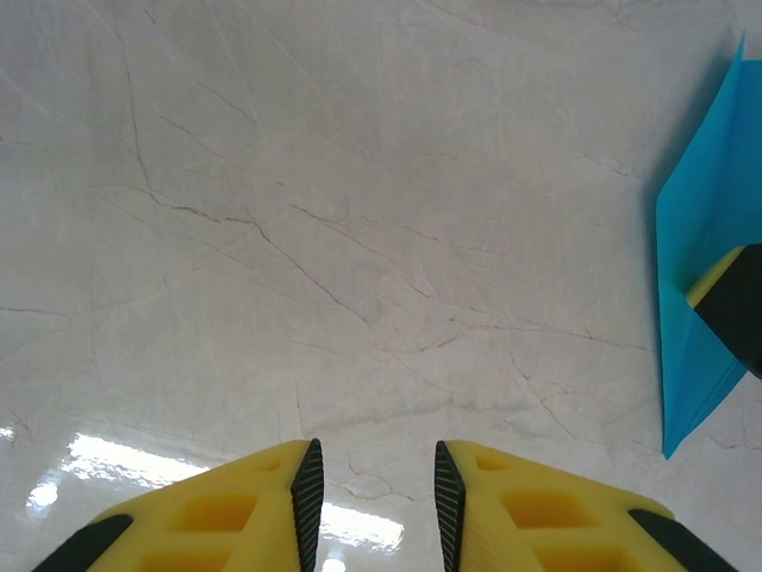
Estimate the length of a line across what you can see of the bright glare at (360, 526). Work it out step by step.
Real size ≈ 1.5 cm
Edge pixels: (356, 546), (364, 513)
Size in the image = √((364 − 356)² + (546 − 513)²) = 34 px
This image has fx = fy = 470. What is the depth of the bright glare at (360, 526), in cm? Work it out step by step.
Depth = focal length × real size / size in the image = 470 × 1.5 / 34 = 20.7 cm
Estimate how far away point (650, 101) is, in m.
0.224
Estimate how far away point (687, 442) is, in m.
0.256
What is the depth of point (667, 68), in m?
0.225
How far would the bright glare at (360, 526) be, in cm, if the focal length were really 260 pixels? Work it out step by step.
Depth = focal length × real size / size in the image = 260 × 1.5 / 34 = 11.5 cm
